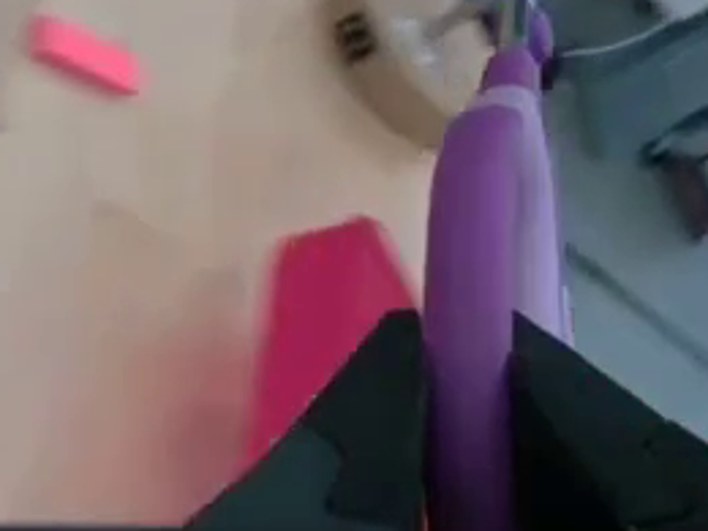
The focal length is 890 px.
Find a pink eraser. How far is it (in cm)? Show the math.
Location: (80, 53)
Opposite edges: (34, 33), (140, 77)
Size in the image = sqrt((140 - 34)**2 + (77 - 33)**2) = 115 px
Physical size ~ 4.8 cm
Depth = focal length * physical size / size in the image = 890 * 4.8 / 115 = 37.1 cm
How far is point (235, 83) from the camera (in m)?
0.453
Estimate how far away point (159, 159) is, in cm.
39.0
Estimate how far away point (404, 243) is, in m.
0.502
